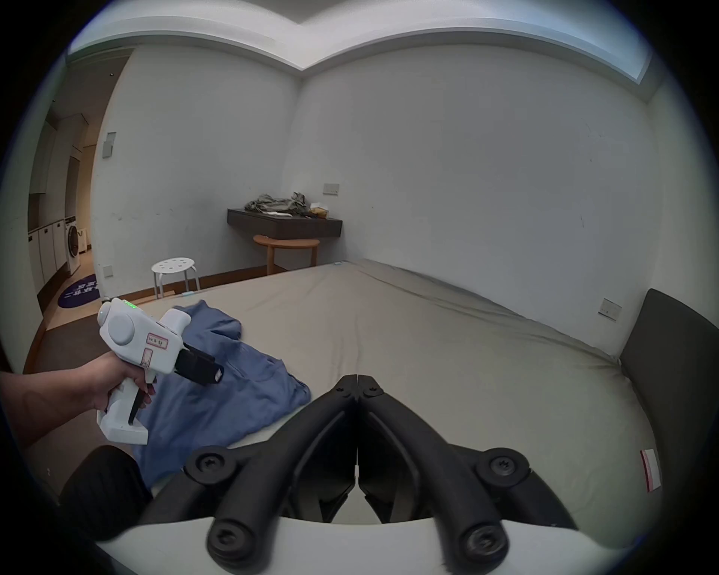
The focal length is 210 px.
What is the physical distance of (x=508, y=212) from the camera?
966 millimetres

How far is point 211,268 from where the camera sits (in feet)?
5.753

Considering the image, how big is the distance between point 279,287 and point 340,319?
1.115ft

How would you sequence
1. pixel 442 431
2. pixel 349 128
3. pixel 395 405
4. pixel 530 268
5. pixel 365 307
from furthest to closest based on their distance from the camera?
pixel 349 128
pixel 530 268
pixel 365 307
pixel 442 431
pixel 395 405

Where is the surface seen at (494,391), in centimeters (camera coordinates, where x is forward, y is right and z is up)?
(46.8, 37.5, -28.6)

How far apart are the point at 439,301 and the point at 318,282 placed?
60.1cm

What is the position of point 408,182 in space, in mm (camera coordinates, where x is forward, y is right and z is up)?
(1282, 327, 699)

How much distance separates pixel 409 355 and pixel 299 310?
0.402 m

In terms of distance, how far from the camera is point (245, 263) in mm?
2044

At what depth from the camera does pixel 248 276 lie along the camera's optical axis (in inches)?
82.79

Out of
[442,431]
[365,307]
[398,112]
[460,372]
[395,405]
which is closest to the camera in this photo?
[395,405]

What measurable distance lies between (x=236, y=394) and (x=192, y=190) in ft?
6.173

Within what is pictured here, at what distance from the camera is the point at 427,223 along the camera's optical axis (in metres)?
1.277

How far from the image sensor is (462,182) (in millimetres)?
1084

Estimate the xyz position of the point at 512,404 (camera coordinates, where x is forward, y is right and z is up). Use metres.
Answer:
(0.418, 0.412, -0.313)

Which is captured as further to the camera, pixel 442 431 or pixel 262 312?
pixel 262 312

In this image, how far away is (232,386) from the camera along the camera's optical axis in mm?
358

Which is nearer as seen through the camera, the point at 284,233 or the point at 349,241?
the point at 284,233

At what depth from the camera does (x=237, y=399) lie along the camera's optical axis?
13.40 inches

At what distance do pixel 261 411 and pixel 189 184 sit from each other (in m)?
1.951

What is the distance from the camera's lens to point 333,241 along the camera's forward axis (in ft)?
5.788

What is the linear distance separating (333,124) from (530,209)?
1661 mm

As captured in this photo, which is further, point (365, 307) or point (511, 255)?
point (511, 255)
